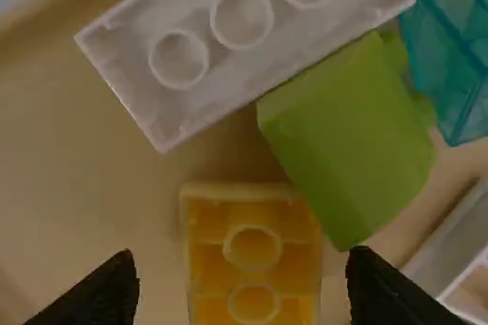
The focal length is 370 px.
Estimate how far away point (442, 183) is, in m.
0.105
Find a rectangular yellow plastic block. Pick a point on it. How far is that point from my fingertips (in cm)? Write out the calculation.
Where the fingertips would meet: pixel (243, 268), depth ≈ 9.5 cm
Rectangular yellow plastic block: pixel (253, 282), depth ≈ 9.0 cm
Ahead = object depth − fingertip depth = 9.0 − 9.5 = -0.5 cm
Right of the fingertips ≈ 0.3 cm
Down from the fingertips ≈ 0.2 cm
Distance = √(ahead² + right² + down²) = √((-0.5)² + 0.3² + 0.2²) = 0.6 cm
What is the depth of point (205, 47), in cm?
7.9
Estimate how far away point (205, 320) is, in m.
0.095
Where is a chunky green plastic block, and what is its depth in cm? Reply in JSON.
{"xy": [357, 146], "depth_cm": 7.2}
